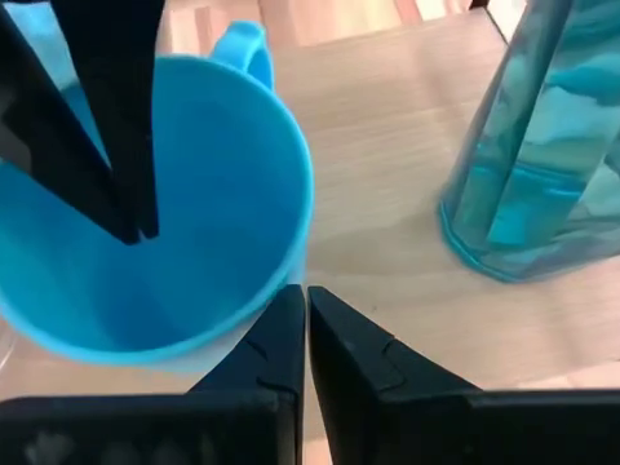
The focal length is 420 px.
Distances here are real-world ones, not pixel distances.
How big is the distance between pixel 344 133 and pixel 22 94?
0.164m

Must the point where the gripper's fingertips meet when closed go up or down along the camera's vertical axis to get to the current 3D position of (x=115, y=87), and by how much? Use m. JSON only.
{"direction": "up", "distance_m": 0.046}

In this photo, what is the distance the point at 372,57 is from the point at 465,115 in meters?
0.059

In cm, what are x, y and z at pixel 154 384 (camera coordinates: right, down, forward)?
(-6.4, 6.2, 16.8)

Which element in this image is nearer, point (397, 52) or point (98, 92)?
point (98, 92)

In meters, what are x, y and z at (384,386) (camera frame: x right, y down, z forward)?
(0.011, 0.022, 0.062)

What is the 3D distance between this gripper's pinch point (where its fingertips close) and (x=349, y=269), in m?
0.082

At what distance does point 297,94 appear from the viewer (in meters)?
0.225

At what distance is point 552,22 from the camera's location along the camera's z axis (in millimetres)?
99

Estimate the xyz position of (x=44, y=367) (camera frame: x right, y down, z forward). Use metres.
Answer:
(-0.112, 0.057, 0.168)

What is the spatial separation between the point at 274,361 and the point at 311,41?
42.1cm

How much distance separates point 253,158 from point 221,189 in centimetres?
2.1

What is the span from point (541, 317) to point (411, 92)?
125mm

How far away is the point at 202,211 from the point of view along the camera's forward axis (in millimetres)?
153

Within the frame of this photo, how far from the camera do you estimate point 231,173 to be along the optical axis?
14.1 cm

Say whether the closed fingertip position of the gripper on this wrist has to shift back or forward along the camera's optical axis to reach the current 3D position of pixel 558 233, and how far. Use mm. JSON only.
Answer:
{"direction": "forward", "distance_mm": 29}

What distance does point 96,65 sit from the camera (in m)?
0.073

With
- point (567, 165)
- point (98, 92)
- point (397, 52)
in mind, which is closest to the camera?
point (98, 92)

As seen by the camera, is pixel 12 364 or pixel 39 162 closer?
pixel 39 162

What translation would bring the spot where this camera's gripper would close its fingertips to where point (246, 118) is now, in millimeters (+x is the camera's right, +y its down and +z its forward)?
(-20, -52, 13)

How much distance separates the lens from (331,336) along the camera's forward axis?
8.3 centimetres

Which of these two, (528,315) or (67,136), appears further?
(528,315)

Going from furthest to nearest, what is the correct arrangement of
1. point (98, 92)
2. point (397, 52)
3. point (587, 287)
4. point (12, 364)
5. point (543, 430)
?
point (397, 52)
point (587, 287)
point (12, 364)
point (98, 92)
point (543, 430)

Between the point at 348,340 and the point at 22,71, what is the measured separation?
0.239 feet

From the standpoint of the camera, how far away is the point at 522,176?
129mm

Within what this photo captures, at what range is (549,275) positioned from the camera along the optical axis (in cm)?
18.6

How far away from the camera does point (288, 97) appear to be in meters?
0.224
